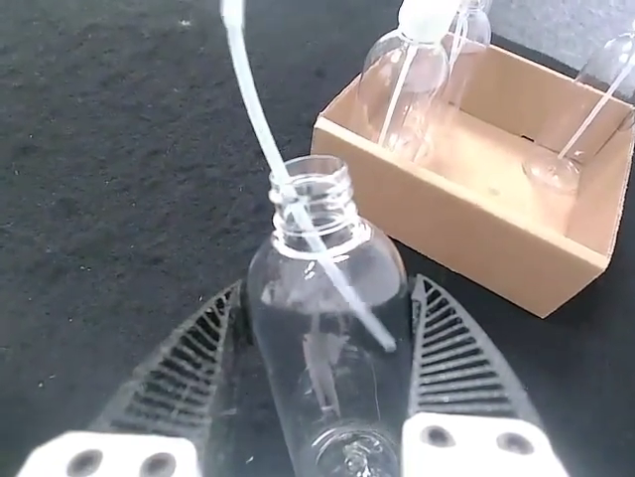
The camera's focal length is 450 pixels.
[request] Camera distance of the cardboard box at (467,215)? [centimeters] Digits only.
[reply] 22.7
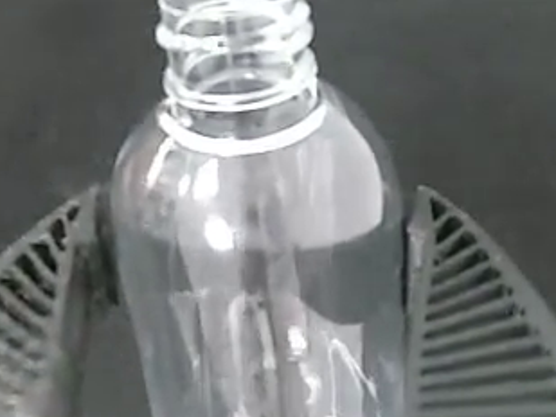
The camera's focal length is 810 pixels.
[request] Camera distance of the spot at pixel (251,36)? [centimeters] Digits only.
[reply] 10.7
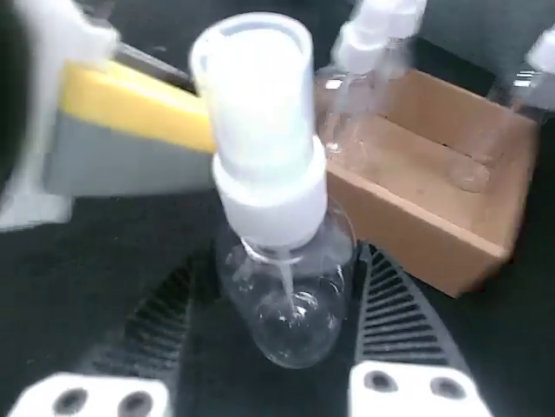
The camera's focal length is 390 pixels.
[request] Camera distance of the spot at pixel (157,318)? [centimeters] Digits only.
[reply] 9.8
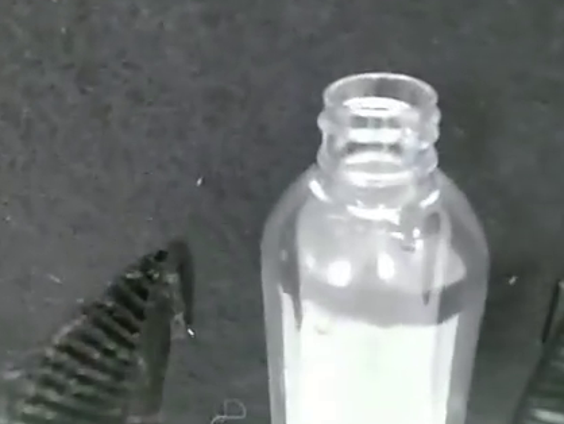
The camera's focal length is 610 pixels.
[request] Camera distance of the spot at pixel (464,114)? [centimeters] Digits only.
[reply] 12.0
